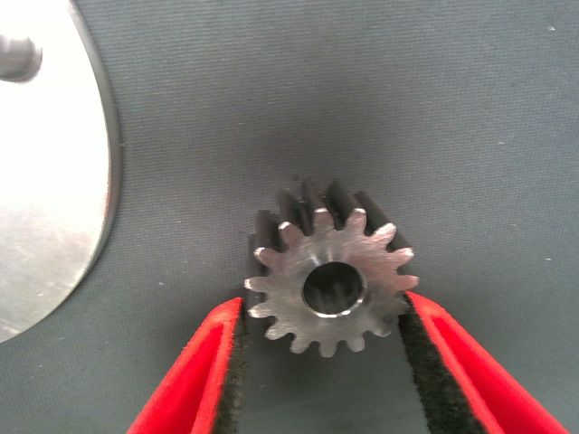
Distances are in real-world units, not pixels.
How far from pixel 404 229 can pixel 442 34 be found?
0.171 ft

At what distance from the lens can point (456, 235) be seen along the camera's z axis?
10.7 centimetres

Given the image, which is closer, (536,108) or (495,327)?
(536,108)

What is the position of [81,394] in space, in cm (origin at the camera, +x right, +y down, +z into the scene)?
(-7.4, 6.0, 12.1)

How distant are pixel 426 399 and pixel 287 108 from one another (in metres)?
0.076

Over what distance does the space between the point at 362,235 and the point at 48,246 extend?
3.21 inches

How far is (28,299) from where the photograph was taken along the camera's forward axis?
97mm

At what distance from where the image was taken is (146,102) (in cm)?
8.5

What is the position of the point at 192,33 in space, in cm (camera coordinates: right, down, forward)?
(-2.3, -4.4, 8.0)

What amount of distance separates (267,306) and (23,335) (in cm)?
8.5

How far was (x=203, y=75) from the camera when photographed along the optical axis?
0.084 metres

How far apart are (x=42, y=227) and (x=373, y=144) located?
8.9 centimetres

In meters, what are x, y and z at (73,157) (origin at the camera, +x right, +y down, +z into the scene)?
(-0.052, -0.016, 0.083)

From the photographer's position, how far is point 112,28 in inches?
3.09

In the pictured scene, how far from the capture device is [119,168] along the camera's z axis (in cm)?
9.0

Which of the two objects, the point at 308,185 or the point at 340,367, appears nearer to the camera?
the point at 308,185

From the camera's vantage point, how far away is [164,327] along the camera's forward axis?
0.112 metres

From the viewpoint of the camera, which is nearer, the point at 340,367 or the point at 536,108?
the point at 536,108

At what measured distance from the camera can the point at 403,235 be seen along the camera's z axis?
10.5cm

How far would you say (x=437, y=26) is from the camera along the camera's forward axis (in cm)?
8.4

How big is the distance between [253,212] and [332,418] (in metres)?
0.090
